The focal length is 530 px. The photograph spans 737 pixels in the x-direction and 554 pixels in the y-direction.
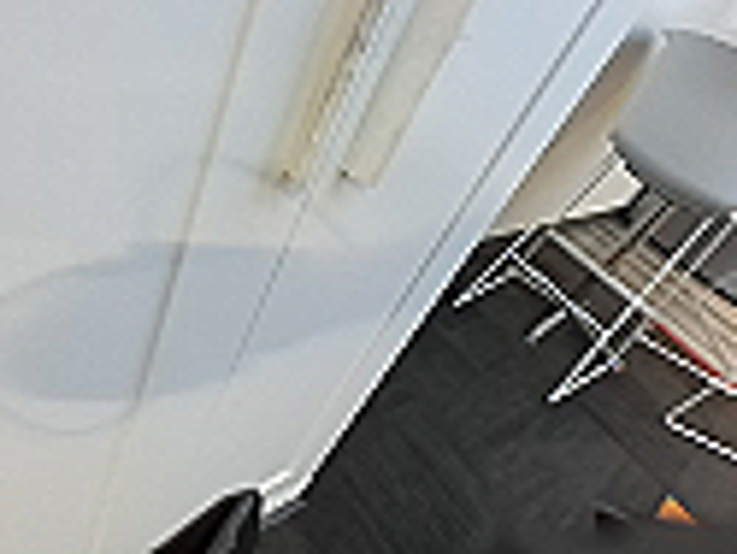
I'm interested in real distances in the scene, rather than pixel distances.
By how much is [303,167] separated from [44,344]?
9.27 inches

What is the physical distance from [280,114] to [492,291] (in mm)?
2037

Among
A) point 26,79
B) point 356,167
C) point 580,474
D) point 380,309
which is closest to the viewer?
point 26,79

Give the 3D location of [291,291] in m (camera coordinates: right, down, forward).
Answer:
(-0.082, 0.016, 0.561)

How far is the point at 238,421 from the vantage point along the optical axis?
700 millimetres

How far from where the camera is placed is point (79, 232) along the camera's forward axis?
336 mm

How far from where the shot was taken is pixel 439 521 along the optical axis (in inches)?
51.83

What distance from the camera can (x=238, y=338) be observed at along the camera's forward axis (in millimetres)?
557

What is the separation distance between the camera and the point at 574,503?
1558 mm

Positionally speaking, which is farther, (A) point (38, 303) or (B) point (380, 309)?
(B) point (380, 309)

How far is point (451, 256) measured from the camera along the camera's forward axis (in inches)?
30.89

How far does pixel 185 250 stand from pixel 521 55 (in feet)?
1.238

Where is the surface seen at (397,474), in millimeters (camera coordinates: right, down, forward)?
(75, 514, 1372)

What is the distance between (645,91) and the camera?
162.8 cm

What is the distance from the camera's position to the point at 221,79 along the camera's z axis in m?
0.332

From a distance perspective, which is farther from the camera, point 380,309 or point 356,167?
point 380,309

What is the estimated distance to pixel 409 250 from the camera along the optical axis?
68.2cm

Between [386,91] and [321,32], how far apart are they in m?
0.076

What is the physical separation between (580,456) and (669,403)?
70.5cm

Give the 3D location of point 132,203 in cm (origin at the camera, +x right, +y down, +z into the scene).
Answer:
(-16.1, -5.0, 35.0)

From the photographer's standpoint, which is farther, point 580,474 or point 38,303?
point 580,474

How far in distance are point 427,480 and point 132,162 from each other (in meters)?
1.273

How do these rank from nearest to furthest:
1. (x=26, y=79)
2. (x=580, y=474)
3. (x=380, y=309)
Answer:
(x=26, y=79) < (x=380, y=309) < (x=580, y=474)
